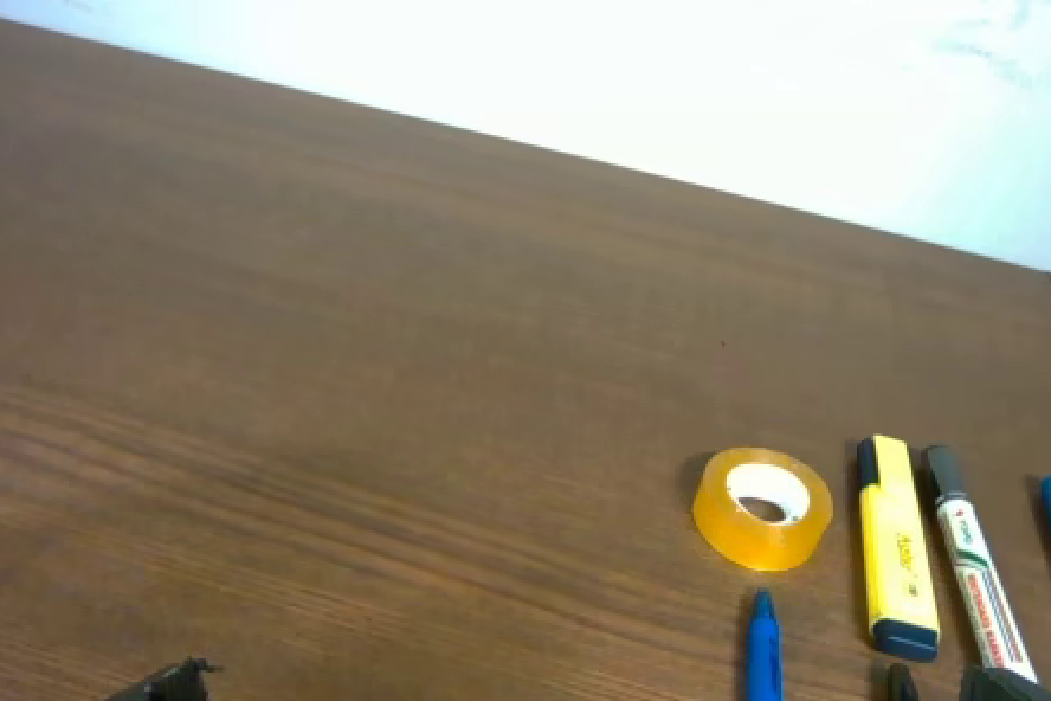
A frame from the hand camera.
Rejecting the object shown higher in the frame, which of the yellow tape roll located at (749, 472) or the yellow highlighter located at (900, 595) would be chosen?
=> the yellow highlighter
A horizontal line sweeps up the photo from the bottom edge. Which of the yellow tape roll located at (749, 472) or the yellow highlighter located at (900, 595) does it touch first?
=> the yellow highlighter
